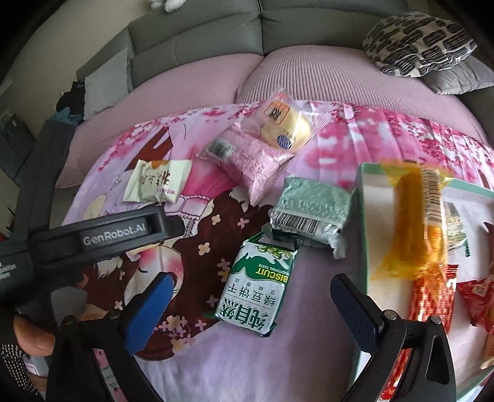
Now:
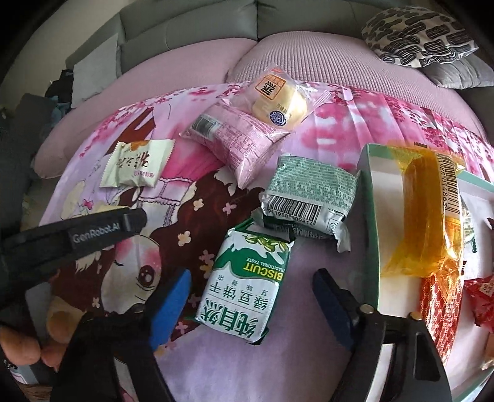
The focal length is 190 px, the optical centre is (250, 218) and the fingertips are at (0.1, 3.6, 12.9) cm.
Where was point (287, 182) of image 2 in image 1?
[292, 201]
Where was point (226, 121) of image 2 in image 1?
[239, 147]
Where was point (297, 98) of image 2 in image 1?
[301, 123]
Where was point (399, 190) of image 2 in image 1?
[392, 203]
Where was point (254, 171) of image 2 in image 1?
[264, 191]
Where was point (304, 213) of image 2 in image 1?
[305, 226]
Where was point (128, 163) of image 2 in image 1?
[150, 181]
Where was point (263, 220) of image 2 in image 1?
[272, 232]
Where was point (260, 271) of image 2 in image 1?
[269, 274]
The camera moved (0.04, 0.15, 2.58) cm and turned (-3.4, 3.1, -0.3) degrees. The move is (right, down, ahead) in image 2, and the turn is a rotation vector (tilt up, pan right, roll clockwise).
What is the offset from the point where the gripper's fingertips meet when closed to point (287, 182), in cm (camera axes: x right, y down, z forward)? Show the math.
Same point in image 1: (292, 201)
Lens distortion: small
Corrected for the turn = (292, 201) rotated by (3.4, -3.1, 0.3) degrees = (282, 190)
Shift in y = 190 - 182 = 8 px, too small to triangulate
Depth by eye ≈ 12.5 cm
Right of the camera = (x - centre x) · depth / focal length = (287 - 250) · 12.5 / 190 = 2.4 cm
Down from the camera = (y - centre y) · depth / focal length = (182 - 218) · 12.5 / 190 = -2.4 cm
Offset = (right, down, depth) - fingertips = (2.4, -2.4, 12.5) - (0.1, 3.6, 12.9) = (2.3, -6.0, -0.4) cm
Between the fingers? no
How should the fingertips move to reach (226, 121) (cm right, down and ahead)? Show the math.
Same point in image 1: (239, 147)
Lens distortion: too large to triangulate
Depth by eye ≈ 14.6 cm
Right of the camera ≈ -2.0 cm
Down from the camera ≈ -8.2 cm
Offset = (right, down, depth) - fingertips = (-2.0, -8.2, 14.6) - (0.1, 3.6, 12.9) = (-2.1, -11.8, 1.7) cm
Between the fingers? no
